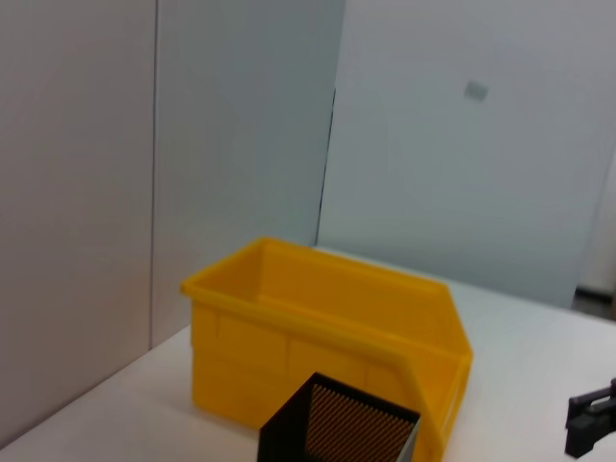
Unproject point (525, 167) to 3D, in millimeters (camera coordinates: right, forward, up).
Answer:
(319, 842, 94)

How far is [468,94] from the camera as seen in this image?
83.1 centimetres

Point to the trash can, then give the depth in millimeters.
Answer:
[318,337], 420 millimeters

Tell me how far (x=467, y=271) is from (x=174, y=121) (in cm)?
54.5

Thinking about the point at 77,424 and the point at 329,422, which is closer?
the point at 329,422

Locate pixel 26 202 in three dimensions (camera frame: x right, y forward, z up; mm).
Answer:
(-192, 414, 22)

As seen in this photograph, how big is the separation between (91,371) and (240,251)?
0.165 m

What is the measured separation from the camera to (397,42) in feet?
2.731

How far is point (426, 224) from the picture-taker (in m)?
0.897

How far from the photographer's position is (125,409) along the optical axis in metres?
0.497

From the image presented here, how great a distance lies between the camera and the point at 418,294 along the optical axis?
517 millimetres

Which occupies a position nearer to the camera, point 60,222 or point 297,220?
point 60,222

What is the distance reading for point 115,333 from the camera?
20.95 inches

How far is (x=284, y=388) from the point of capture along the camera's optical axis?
45.3 centimetres

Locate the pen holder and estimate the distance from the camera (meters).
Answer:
(337, 433), 0.382 meters

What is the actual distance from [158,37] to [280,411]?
0.328 meters

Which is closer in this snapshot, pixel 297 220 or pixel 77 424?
pixel 77 424

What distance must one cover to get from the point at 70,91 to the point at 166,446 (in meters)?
0.277

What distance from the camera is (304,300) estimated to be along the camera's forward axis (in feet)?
1.847
